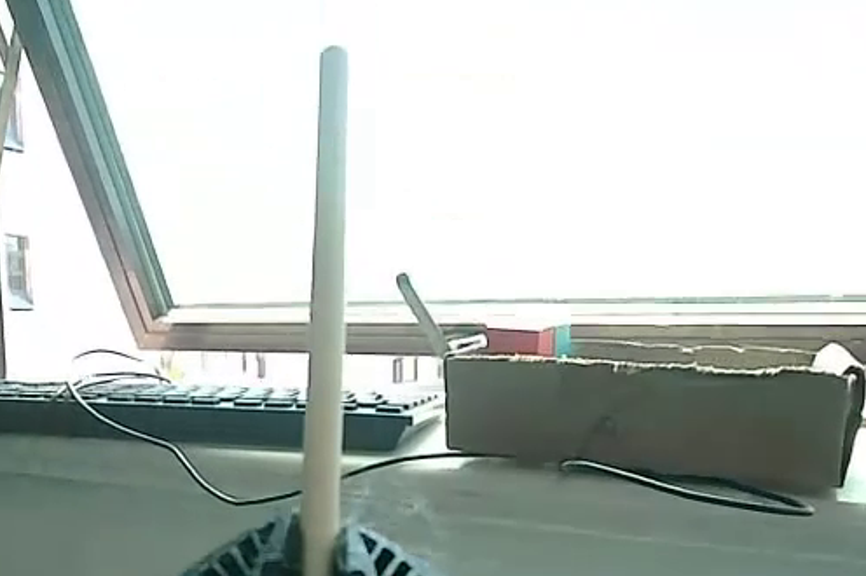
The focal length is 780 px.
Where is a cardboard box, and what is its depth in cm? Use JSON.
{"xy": [653, 416], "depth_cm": 36.3}
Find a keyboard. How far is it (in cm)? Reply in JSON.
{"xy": [123, 405], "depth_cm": 48.4}
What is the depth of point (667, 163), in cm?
68.8
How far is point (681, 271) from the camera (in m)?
0.72
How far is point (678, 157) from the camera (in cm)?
68.3
